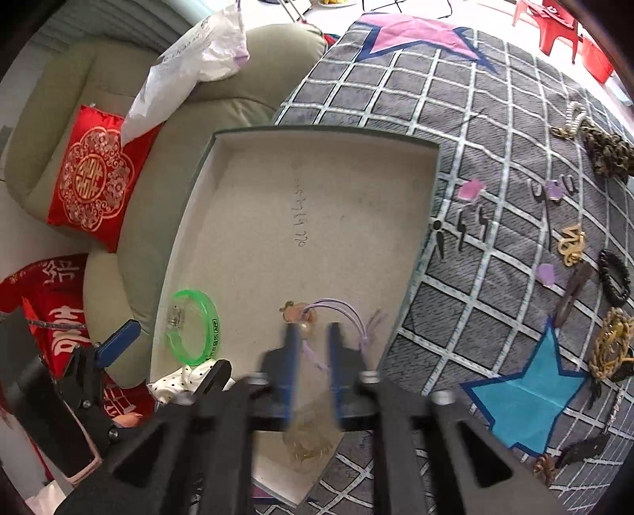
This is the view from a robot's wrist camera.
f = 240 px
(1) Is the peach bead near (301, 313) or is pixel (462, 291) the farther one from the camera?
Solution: peach bead near (301, 313)
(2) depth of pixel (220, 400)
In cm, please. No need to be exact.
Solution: 7
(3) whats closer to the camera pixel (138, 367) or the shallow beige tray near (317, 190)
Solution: shallow beige tray near (317, 190)
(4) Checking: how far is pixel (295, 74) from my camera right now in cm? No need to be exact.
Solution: 35
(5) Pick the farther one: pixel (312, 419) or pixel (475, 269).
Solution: pixel (312, 419)
